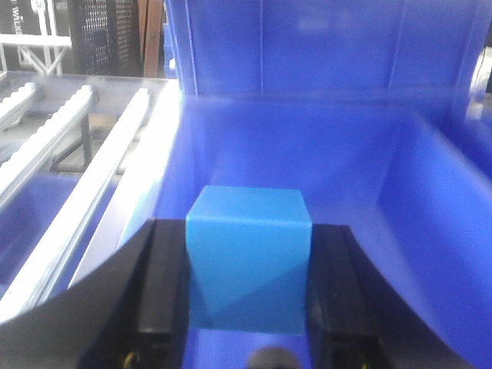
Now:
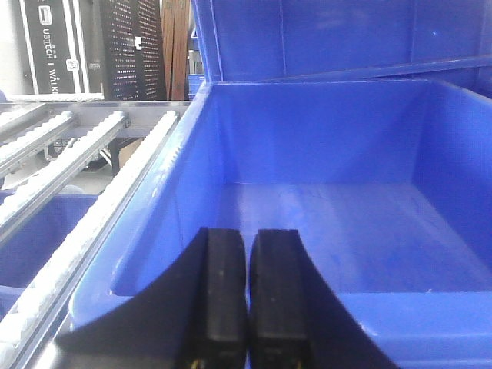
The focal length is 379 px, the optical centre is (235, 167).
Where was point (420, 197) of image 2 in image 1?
[383, 221]
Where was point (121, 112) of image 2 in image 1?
[89, 87]
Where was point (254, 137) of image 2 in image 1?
[227, 153]
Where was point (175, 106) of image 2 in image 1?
[148, 84]
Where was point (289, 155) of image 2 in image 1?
[261, 171]
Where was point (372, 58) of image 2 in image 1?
[351, 79]
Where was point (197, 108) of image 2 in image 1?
[168, 141]
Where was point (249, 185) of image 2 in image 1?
hidden
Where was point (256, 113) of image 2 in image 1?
[230, 129]
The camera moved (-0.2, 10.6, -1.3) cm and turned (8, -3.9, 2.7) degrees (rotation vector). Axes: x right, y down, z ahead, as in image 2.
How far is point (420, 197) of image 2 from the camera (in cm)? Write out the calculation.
Same point in image 1: (383, 221)
Lens distortion: small
Without the rotation = (383, 221) rotated by (-8, 3.9, -2.7) degrees = (422, 271)
Disparity in y = 271 - 197 = 74 px
Pixels from centre = 271 - 167 = 104 px
Depth = (focal length * move down - pixels from centre * move ahead) / disparity = (379 * 10.6 - 104 * (-1.3)) / 74 = (4017.4 - (-135.2)) / 74 = 4152.6 / 74 = 56.1 cm
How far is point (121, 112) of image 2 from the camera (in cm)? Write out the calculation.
Same point in image 1: (89, 87)
Lens distortion: small
Without the rotation = (89, 87) rotated by (-8, 3.9, -2.7) degrees = (118, 148)
Disparity in y = 148 - 112 = 36 px
Pixels from centre = 148 - 167 = -19 px
Depth = (focal length * move down - pixels from centre * move ahead) / disparity = (379 * 10.6 - (-19) * (-1.3)) / 36 = (4017.4 - 24.7) / 36 = 3992.7 / 36 = 110.9 cm
